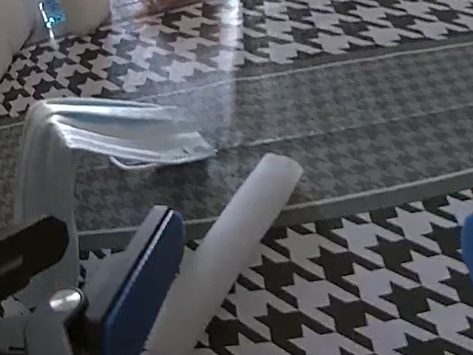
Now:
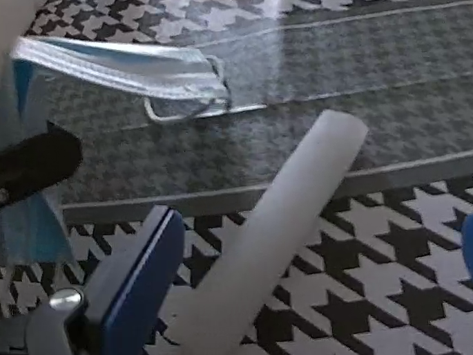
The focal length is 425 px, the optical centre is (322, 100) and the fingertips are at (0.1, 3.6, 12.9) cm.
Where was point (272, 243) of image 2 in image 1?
[221, 264]
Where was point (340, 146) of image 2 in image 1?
[279, 184]
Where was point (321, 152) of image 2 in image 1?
[262, 189]
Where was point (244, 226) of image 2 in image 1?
[197, 251]
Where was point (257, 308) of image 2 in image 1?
[208, 318]
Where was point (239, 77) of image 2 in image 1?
[196, 124]
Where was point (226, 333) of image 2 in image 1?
[183, 339]
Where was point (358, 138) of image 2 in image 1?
[294, 177]
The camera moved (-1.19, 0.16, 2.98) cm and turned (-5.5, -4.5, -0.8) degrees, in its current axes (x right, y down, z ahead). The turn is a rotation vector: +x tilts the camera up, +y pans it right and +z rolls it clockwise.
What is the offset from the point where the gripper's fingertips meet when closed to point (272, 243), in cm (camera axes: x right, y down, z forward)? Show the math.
Same point in image 1: (221, 264)
Lens distortion: too large to triangulate
Depth by eye ≈ 13.5 cm
Right of the camera ≈ -1.7 cm
Down from the camera ≈ 4.8 cm
Offset = (right, down, depth) - fingertips = (-1.7, 4.8, 13.5) - (0.1, 3.6, 12.9) = (-1.8, 1.2, 0.6) cm
Between the fingers? maybe
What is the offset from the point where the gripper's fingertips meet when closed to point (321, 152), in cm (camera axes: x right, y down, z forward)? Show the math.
Same point in image 1: (262, 189)
Lens distortion: small
Corrected for the turn = (262, 189) rotated by (5.5, 4.5, 0.8) degrees = (295, 146)
Disparity in x = 295 - 321 = -26 px
Pixels from centre = 295 - 322 = -27 px
Depth = (focal length × move right - pixels from centre × move ahead) / disparity = (425 × (-1.19) - (-27) × 2.98) / (-26) = (-505.75 - (-80.46)) / (-26) = -425.29 / (-26) = 16.4 cm
Right of the camera = (x - centre x) × depth / focal length = (321 - 322) × 16.4 / 425 = 0.0 cm
Down from the camera = (y - centre y) × depth / focal length = (152 - 100) × 16.4 / 425 = 2.0 cm
Offset = (right, down, depth) - fingertips = (0.0, 2.0, 16.4) - (0.1, 3.6, 12.9) = (-0.1, -1.6, 3.5) cm
Between the fingers? no
